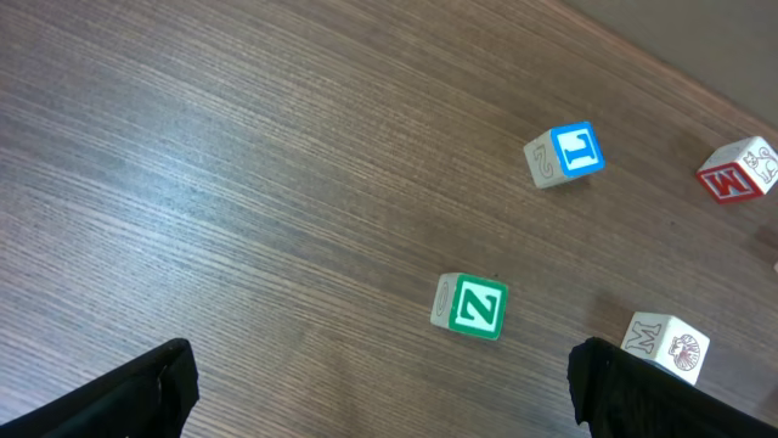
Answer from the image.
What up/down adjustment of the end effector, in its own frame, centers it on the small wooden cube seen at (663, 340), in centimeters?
Go 9.2 cm down.

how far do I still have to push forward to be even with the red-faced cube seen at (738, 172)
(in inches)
Around 7.1 in forward.

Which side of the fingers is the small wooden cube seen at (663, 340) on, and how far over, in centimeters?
16.1 cm to the right.

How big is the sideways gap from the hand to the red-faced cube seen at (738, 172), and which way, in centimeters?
Best guess: 23.6 cm to the right.

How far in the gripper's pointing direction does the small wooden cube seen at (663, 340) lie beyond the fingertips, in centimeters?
Around 10.5 cm to go.

